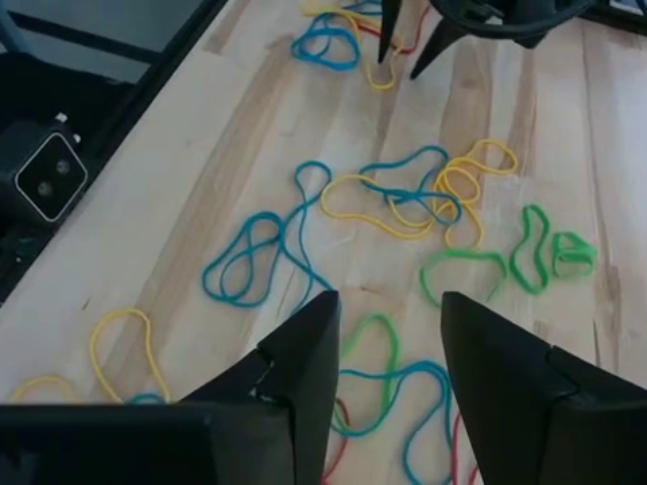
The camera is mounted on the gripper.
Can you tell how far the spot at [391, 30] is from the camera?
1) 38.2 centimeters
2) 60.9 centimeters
1
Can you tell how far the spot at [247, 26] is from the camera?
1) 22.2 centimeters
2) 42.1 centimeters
2
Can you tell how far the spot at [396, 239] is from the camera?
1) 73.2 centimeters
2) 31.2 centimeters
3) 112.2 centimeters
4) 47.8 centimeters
2
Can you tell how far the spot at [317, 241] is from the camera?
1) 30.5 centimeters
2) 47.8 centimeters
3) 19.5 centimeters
1
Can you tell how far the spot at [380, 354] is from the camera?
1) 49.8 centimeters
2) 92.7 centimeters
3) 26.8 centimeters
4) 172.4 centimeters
3
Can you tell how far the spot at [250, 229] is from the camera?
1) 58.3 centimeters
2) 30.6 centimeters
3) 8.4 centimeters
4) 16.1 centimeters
2
